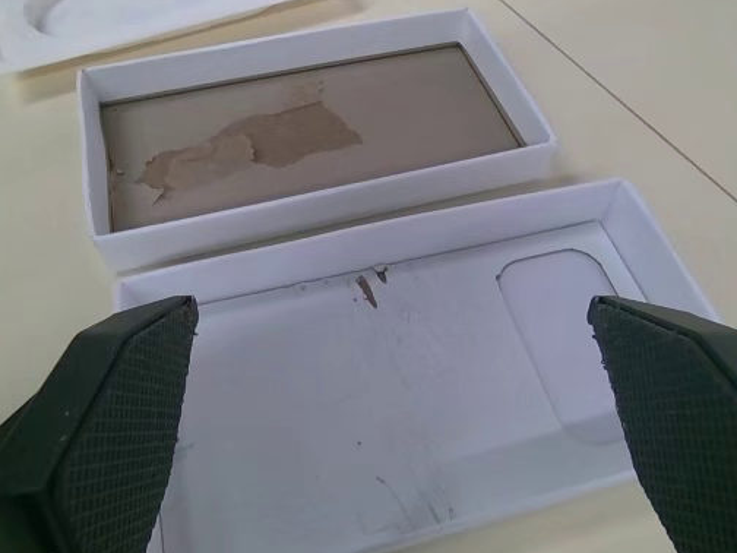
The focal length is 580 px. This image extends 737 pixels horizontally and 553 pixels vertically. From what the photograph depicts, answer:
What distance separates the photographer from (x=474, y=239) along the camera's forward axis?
0.214m

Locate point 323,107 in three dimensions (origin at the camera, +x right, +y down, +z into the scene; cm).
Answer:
(-2.0, -7.4, 25.3)

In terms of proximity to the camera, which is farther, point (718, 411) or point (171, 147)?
point (171, 147)

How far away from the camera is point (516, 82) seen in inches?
9.89

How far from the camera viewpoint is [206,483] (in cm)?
16.5

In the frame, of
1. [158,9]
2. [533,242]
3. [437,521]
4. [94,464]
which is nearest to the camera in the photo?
[94,464]

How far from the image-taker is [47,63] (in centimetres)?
26.3

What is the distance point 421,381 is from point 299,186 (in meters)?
0.092

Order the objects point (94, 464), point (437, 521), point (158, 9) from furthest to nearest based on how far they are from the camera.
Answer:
point (158, 9), point (437, 521), point (94, 464)

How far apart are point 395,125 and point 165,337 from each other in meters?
0.184

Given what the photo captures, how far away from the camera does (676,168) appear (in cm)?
24.0

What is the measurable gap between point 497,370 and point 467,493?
0.135ft

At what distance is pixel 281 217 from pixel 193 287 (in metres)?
0.041

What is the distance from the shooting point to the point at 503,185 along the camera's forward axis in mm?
231

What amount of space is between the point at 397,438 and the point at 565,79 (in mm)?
186

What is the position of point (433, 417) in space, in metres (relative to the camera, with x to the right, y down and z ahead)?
(0.020, 0.044, 0.181)

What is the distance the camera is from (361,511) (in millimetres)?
164

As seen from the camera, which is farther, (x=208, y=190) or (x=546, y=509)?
(x=208, y=190)

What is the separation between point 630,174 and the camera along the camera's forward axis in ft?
0.780

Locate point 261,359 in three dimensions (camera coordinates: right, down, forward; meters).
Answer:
(-0.035, 0.027, 0.188)

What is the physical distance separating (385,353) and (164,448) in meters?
0.115

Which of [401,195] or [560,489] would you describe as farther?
[401,195]

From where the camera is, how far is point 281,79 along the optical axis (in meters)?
0.263
